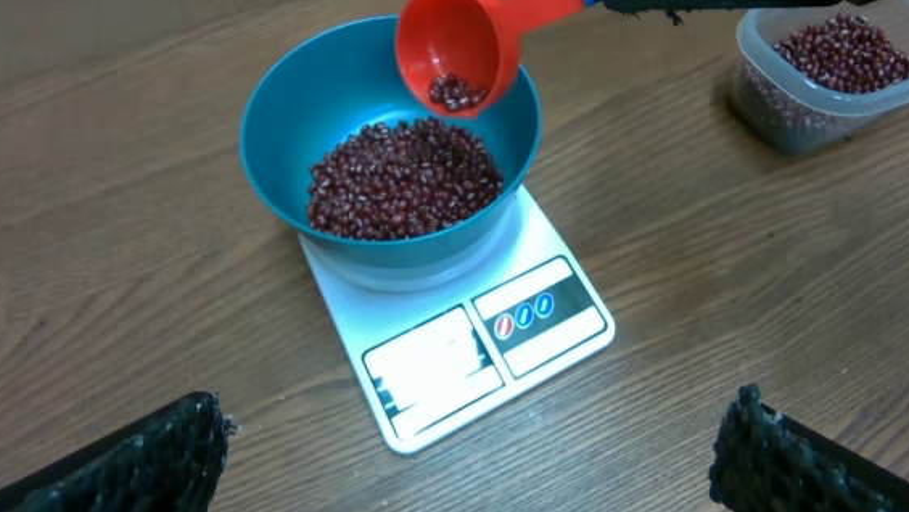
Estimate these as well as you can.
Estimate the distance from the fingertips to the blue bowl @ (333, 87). roughly 30.1 cm
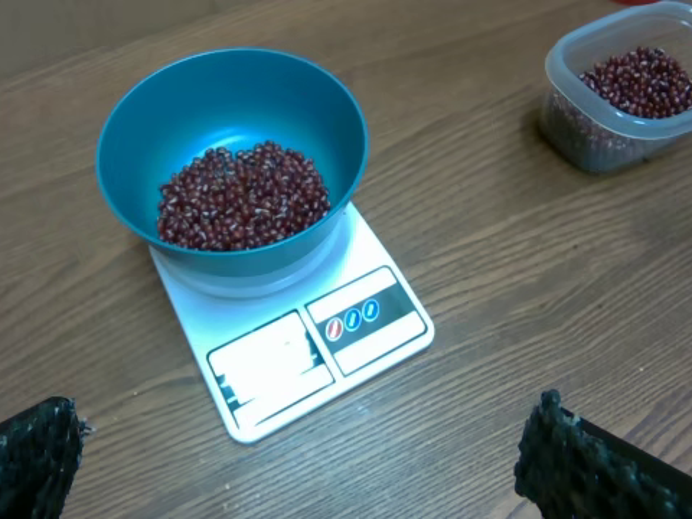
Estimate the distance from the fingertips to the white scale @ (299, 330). roughly 22.0 cm
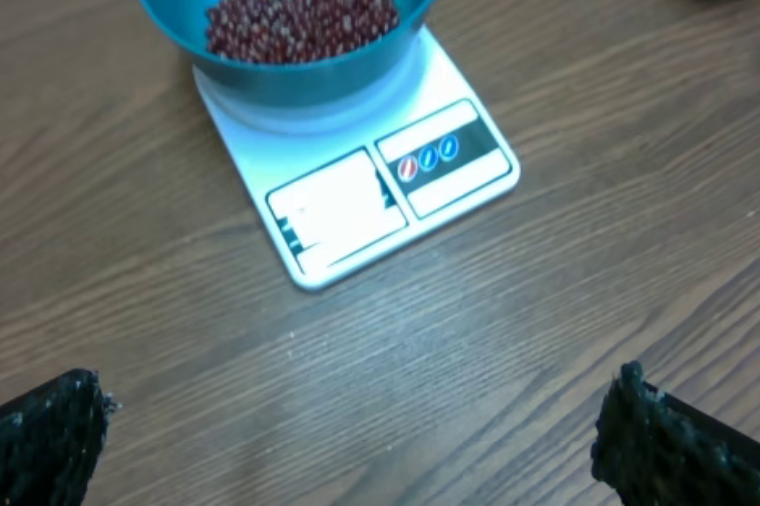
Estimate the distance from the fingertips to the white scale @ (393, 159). roughly 23.3 cm
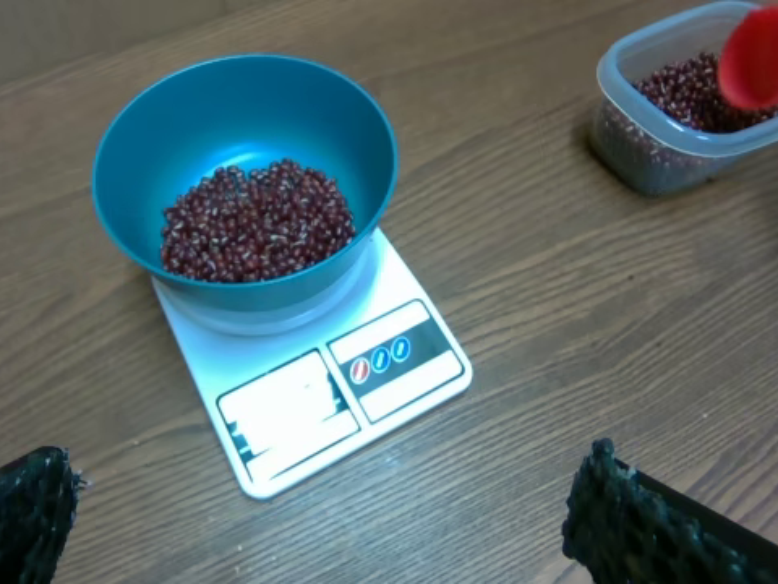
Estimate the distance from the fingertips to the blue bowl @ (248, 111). roughly 30.6 cm
